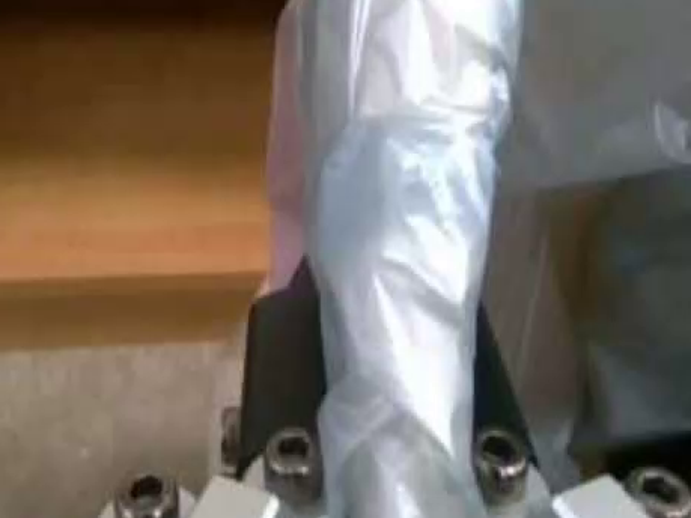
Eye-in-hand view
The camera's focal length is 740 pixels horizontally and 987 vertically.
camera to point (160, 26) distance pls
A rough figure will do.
About 56 centimetres.
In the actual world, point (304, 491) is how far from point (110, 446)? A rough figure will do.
About 37 centimetres.
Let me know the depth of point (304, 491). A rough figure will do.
About 10 centimetres.
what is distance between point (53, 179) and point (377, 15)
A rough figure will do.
About 39 centimetres.
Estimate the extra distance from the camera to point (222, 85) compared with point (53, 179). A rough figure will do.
About 8 centimetres.
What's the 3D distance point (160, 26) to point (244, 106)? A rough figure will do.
About 9 centimetres.
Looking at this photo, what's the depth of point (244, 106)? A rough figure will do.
About 53 centimetres.
